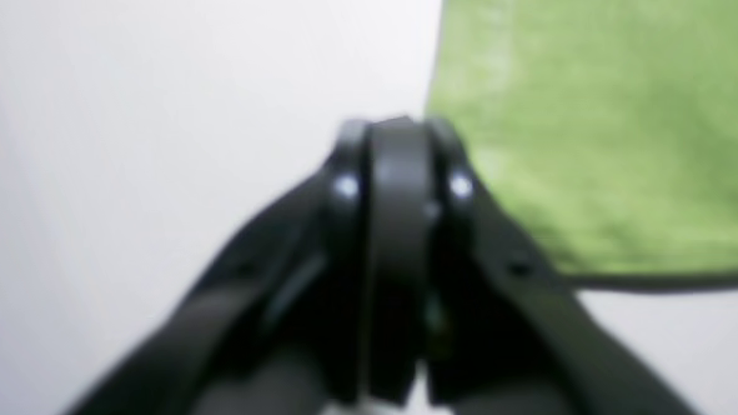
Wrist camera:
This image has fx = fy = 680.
Q: I'd like to know which is nearer the camera: the spot at pixel (177, 49) or the spot at pixel (628, 118). Tell me briefly.
A: the spot at pixel (628, 118)
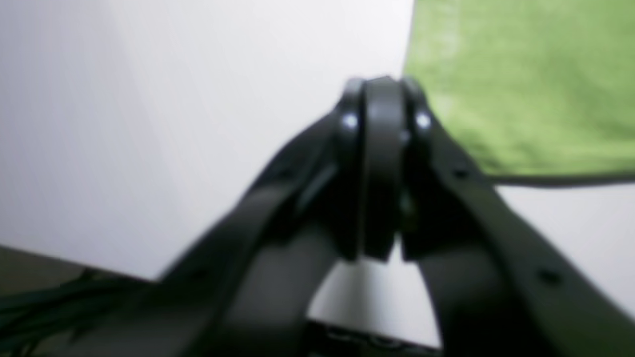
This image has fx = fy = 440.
Q: I'd like to know which is nearer the camera: the spot at pixel (401, 306) or the spot at pixel (207, 247). Tell me briefly.
A: the spot at pixel (207, 247)
